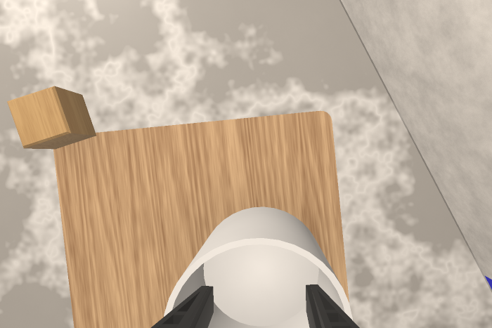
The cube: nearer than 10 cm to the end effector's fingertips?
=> No.
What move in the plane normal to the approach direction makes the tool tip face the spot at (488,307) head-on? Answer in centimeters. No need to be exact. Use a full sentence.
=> Before approaching the spot at (488,307), the arm must first move 17 cm right and 5 cm down.
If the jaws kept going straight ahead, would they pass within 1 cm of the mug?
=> No.
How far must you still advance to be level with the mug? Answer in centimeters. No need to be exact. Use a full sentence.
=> The approach-axis offset between the TCP and the mug is 9 cm.
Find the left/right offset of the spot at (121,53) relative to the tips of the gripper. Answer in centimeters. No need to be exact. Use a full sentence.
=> Laterally, the spot at (121,53) lies away from the gripper tips by 10 cm left.
